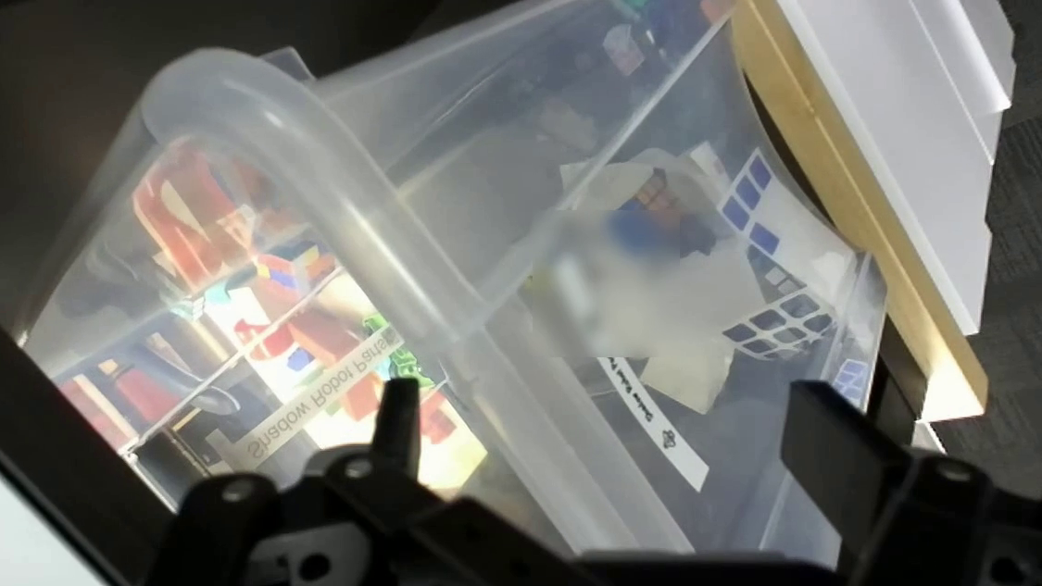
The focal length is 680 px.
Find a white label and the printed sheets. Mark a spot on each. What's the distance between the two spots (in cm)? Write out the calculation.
White label: pixel (663, 430), depth ≈ 23.2 cm
Printed sheets: pixel (746, 208), depth ≈ 34.0 cm
Difference across the image ≈ 11.9 cm
Depth difference = 34.0 - 23.2 = 10.8 cm
Distance = √(difference across the image² + depth difference²) = √(11.9² + 10.8²) = 16.1 cm
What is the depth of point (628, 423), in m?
0.219
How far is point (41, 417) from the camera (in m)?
0.142
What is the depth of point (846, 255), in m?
0.364
